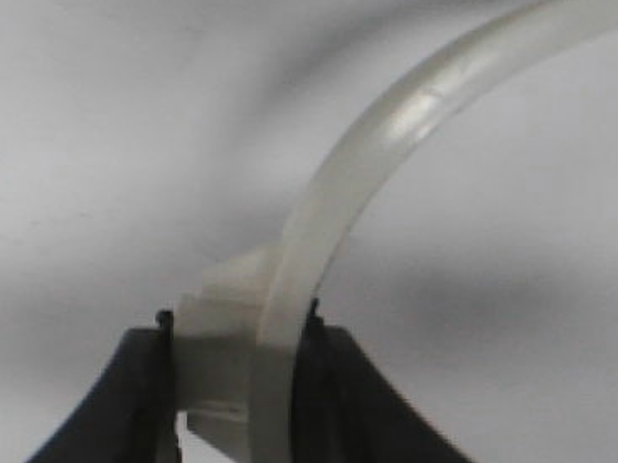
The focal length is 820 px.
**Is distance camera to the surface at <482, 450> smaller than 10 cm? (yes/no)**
no

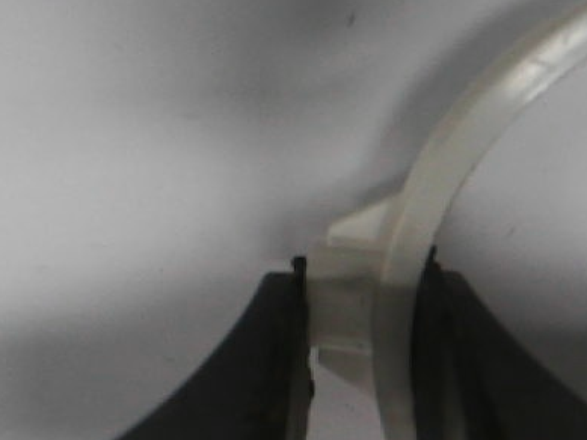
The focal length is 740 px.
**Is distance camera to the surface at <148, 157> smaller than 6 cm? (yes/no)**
no

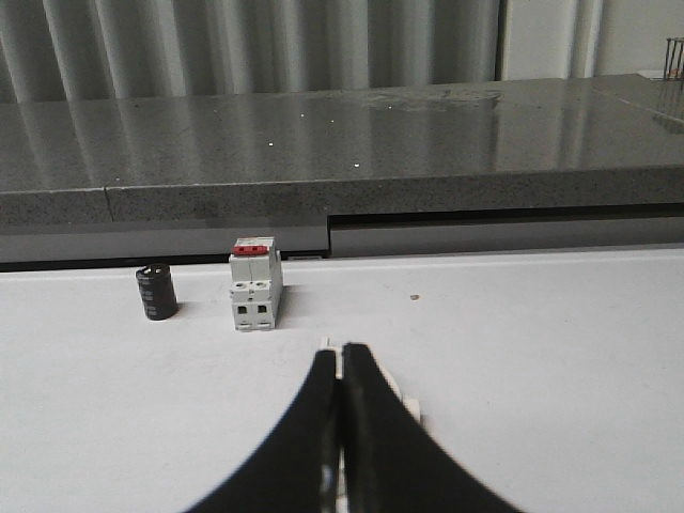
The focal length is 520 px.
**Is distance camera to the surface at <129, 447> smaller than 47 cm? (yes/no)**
yes

